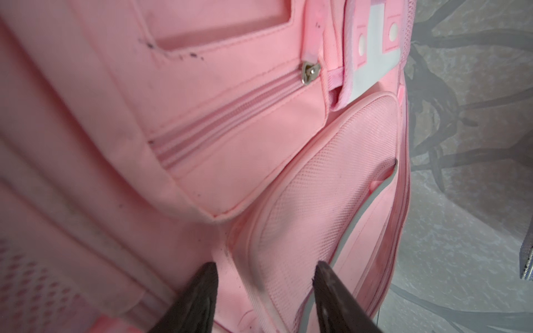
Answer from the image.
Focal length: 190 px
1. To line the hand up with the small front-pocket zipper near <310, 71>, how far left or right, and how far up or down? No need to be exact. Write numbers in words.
two centimetres right, nine centimetres up
